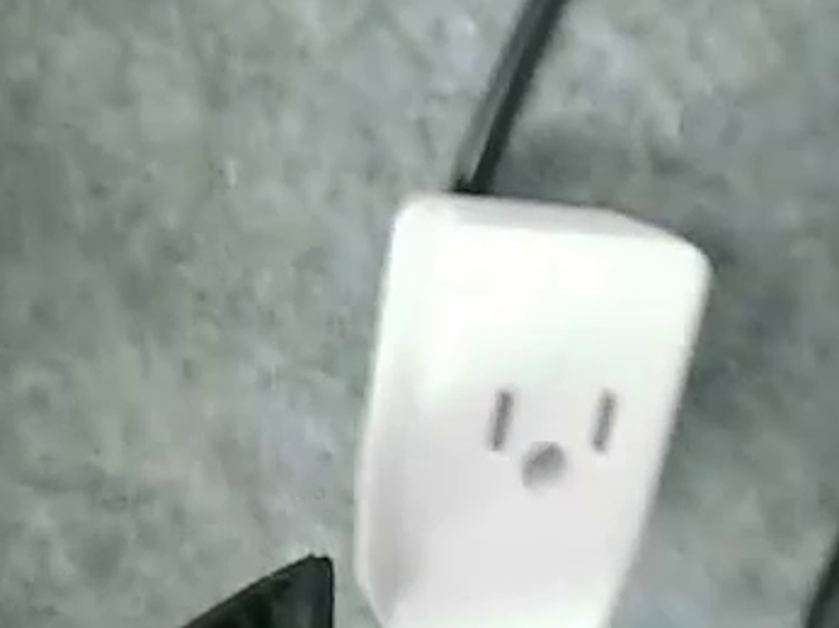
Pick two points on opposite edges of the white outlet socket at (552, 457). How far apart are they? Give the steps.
Physical size: about 3.4 cm
Edges: (363, 420), (658, 479)
Apparent size = sqrt((658 - 363)^2 + (479 - 420)^2) = 301 px
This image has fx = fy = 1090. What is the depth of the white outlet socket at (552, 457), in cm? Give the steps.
Distance from the camera = focal length * physical size / apparent size = 1090 * 3.4 / 301 = 12.3 cm
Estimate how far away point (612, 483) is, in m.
0.12
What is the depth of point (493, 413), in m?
0.11
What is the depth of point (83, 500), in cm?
14.5
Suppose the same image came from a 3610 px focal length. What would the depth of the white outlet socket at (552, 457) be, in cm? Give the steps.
Distance from the camera = focal length * physical size / apparent size = 3610 * 3.4 / 301 = 40.8 cm
